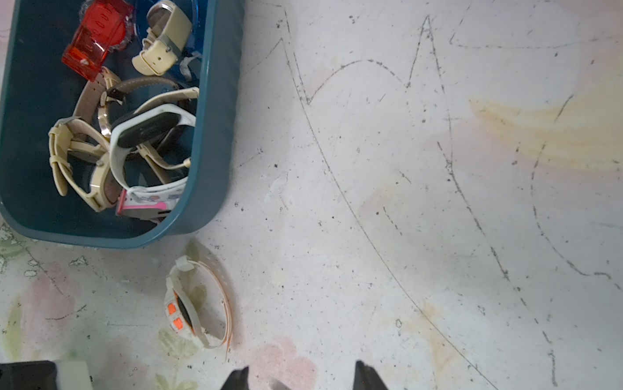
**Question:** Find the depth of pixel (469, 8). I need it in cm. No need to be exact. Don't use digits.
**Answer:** Twenty-two centimetres.

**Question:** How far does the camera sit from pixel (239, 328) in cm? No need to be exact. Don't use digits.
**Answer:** Twenty-two centimetres.

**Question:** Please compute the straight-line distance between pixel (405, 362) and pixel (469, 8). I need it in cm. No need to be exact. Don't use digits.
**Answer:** Twenty-three centimetres.

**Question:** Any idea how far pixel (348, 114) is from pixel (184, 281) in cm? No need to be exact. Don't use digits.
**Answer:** Seventeen centimetres.

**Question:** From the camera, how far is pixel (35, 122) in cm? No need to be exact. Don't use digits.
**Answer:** Twenty-two centimetres.

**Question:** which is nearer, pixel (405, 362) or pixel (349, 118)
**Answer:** Pixel (405, 362).

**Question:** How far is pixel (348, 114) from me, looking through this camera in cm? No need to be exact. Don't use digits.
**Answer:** Twenty-two centimetres.

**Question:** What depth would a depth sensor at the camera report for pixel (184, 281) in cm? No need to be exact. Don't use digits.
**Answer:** Twenty-three centimetres.

